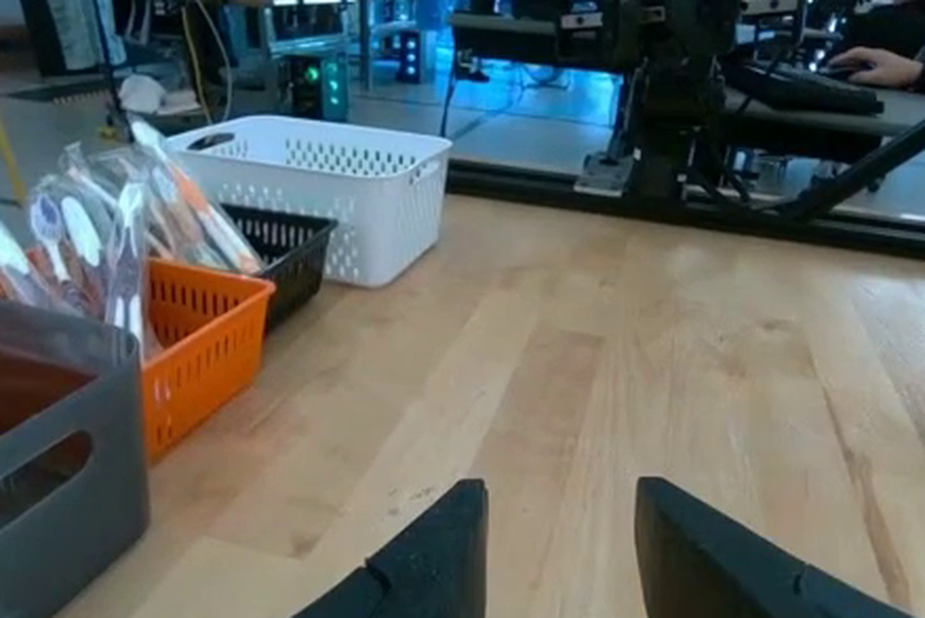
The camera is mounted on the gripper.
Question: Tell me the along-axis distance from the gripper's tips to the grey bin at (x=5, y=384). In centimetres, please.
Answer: 18cm from the fingertips.

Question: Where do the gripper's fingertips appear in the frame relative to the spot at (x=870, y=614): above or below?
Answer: The gripper's fingertips appear above the spot at (x=870, y=614) in the frame.

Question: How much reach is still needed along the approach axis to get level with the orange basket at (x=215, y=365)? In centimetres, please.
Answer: 23cm along the approach axis.

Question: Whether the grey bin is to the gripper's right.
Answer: No

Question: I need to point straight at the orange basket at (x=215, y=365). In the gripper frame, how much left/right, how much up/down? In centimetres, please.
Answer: Shift 15cm left and 5cm down.

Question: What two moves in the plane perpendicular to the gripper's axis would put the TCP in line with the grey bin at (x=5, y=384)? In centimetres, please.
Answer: The gripper should go 23cm left and 5cm down.

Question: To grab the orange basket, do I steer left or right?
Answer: Looks like left.

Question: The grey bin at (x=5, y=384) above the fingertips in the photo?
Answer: Yes.

